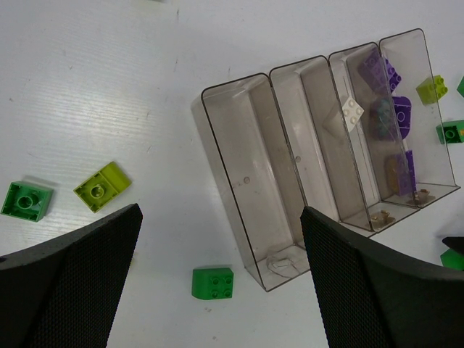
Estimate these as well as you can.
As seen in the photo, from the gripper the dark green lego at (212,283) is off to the left.
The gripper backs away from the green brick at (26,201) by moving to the right.
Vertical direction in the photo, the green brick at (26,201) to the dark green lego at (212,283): down.
